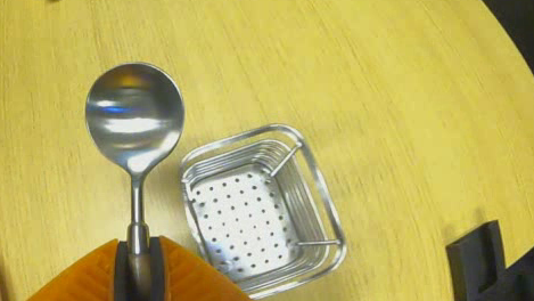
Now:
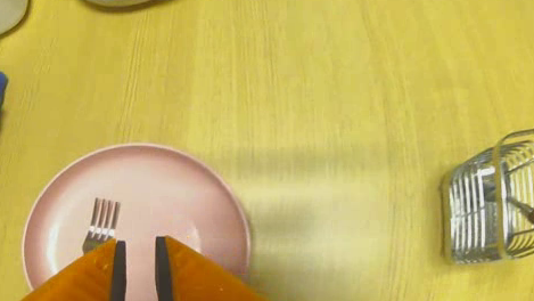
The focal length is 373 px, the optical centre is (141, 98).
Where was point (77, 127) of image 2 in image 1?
out of view
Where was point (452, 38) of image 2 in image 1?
[200, 29]
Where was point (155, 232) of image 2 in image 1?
out of view
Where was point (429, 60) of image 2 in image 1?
[167, 62]
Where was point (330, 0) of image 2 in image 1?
[64, 24]
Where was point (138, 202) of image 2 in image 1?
out of view
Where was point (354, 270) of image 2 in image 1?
hidden
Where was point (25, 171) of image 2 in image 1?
out of view
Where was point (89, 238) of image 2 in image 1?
out of view
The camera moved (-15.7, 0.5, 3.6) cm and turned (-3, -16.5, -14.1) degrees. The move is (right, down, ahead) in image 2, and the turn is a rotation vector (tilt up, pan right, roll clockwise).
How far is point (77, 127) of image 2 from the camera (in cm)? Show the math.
In image 1: out of view, so can't triangulate
Depth by eye ≈ 37.9 cm
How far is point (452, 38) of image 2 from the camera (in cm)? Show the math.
In image 1: (200, 29)
Lens distortion: too large to triangulate
Depth by eye ≈ 29.6 cm
